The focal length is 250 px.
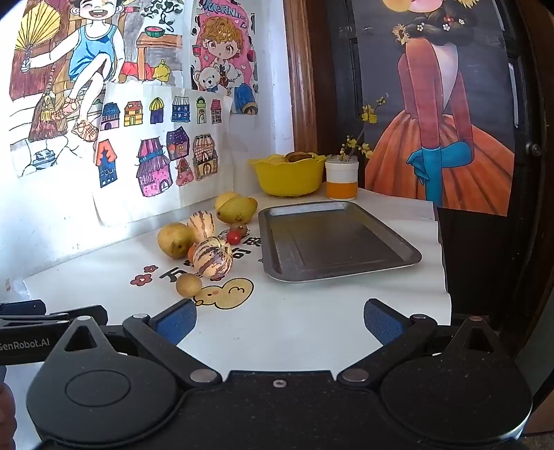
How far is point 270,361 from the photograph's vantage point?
188 mm

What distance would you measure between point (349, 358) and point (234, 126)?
615 millimetres

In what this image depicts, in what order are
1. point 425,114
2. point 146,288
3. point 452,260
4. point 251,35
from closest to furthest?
point 146,288 < point 251,35 < point 425,114 < point 452,260

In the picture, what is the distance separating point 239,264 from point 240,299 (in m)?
0.082

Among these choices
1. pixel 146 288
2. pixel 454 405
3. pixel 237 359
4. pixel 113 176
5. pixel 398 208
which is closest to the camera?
pixel 454 405

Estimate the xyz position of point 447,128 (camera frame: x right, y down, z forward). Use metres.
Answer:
(0.584, -0.384, 0.702)

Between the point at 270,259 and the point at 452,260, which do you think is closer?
the point at 270,259

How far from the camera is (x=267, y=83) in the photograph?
0.706 m

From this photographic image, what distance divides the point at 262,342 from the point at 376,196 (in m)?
0.548

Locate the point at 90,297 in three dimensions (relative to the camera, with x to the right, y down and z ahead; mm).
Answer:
(-239, 74, 258)

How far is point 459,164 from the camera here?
728 millimetres

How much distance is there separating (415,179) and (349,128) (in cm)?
30.7

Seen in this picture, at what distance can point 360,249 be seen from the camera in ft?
1.197

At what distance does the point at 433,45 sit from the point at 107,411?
107.4 cm

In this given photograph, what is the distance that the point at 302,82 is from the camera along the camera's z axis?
26.53 inches

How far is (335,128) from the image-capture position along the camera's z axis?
0.868m

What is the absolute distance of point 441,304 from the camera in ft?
0.724

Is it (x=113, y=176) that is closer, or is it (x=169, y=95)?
(x=113, y=176)

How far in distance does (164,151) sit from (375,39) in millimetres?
825

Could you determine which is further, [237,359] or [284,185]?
[284,185]

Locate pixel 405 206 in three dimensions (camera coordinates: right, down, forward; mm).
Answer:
(294, -74, 550)

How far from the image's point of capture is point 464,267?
845 mm

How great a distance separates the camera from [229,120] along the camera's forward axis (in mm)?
605
